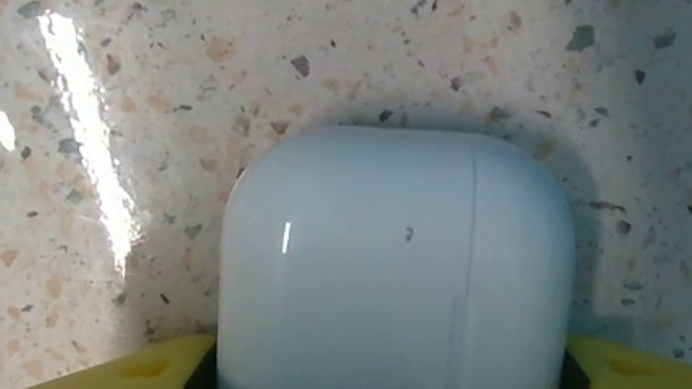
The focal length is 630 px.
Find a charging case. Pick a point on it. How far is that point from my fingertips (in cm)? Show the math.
Where the fingertips would meet: pixel (384, 367), depth ≈ 9.3 cm
Charging case: pixel (399, 262), depth ≈ 7.3 cm
Forward = object depth − fingertip depth = 7.3 − 9.3 = -2.0 cm
Right of the fingertips ≈ 0.1 cm
Down from the fingertips ≈ -2.0 cm
Distance = √(forward² + right² + down²) = √((-2.0)² + 0.1² + (-2.0)²) = 2.8 cm
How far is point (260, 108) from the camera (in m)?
0.090
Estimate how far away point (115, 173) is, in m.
0.090
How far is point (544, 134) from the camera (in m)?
0.091
